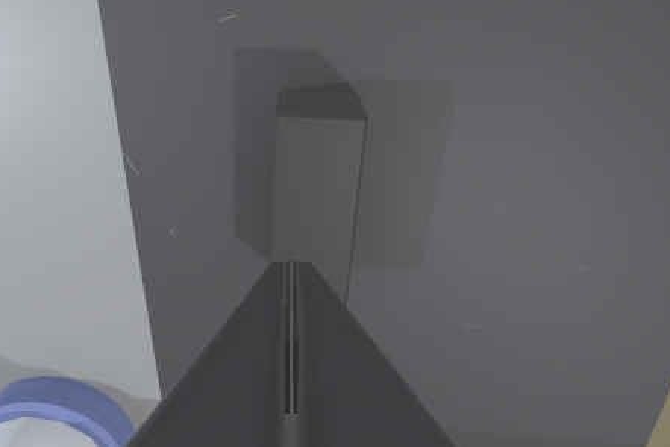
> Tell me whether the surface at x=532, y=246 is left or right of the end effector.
right
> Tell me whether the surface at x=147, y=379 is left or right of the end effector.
left
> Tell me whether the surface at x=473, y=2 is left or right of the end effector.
right
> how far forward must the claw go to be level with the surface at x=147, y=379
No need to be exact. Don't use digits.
thirteen centimetres
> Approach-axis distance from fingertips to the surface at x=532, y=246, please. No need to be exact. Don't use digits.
twelve centimetres
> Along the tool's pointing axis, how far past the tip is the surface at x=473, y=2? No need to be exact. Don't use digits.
twelve centimetres
